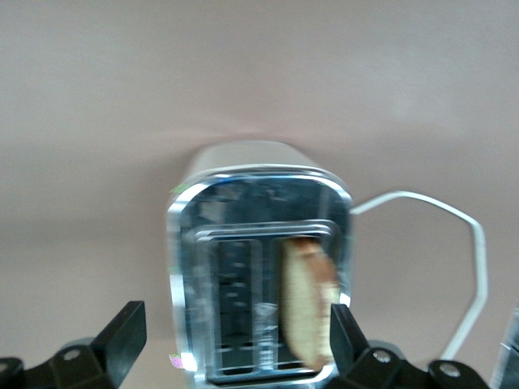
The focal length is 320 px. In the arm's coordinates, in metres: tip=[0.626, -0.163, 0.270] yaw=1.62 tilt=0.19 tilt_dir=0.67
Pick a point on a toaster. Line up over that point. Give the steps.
Toaster: pixel (260, 243)
Going straight down, the gripper lands at: (233, 240)
Error right in the picture ≈ 0.022 m
Error up in the picture ≈ -0.004 m
Picture right, in the arm's axes = (cos(yaw), sin(yaw)) = (cos(1.62), sin(1.62)) = (-0.049, 0.999)
Picture up, in the arm's axes = (-sin(yaw), cos(yaw)) = (-0.999, -0.049)
Move = error right × picture right + error up × picture up = 0.022 × (-0.049, 0.999) + (-0.004) × (-0.999, -0.049) = (0.003, 0.022) m
New position = tip + move = (0.626, -0.163) + (0.003, 0.022) = (0.629, -0.141) m
Length of the move = √(0.003² + 0.022²) = 0.022 m
Lined up before the move (within 0.02 m)? 0.022 ≥ 0.02, so no
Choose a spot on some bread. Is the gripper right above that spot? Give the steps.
Bread: pixel (307, 304)
Going straight down, the gripper lands at: (233, 240)
Error right in the picture ≈ 0.057 m
Error up in the picture ≈ -0.050 m
Picture right, in the arm's axes = (cos(yaw), sin(yaw)) = (cos(1.62), sin(1.62)) = (-0.049, 0.999)
Picture up, in the arm's axes = (-sin(yaw), cos(yaw)) = (-0.999, -0.049)
Move = error right × picture right + error up × picture up = 0.057 × (-0.049, 0.999) + (-0.050) × (-0.999, -0.049) = (0.047, 0.059) m
New position = tip + move = (0.626, -0.163) + (0.047, 0.059) = (0.673, -0.104) m
Length of the move = √(0.047² + 0.059²) = 0.075 m
Lined up (within 0.02 m)? 0.075 ≥ 0.02, so no
